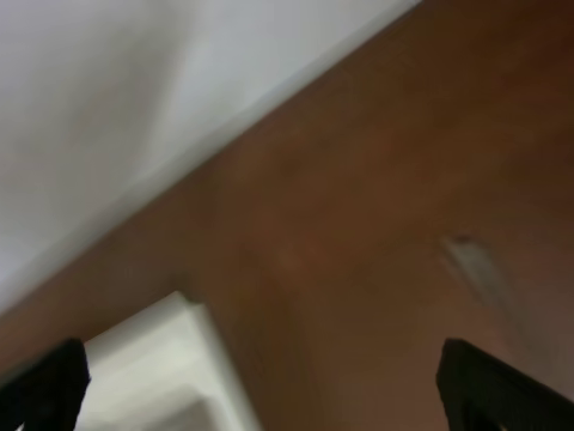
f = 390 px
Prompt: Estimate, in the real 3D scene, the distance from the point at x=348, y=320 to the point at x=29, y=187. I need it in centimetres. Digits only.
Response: 27.7

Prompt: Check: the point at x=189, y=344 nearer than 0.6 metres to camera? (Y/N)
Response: Y

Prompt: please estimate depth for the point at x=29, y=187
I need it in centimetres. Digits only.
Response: 29.9

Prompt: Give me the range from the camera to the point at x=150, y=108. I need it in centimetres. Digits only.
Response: 29.1

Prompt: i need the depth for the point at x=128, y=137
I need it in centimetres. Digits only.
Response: 30.7

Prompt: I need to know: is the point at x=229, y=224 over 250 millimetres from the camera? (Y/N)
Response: Y

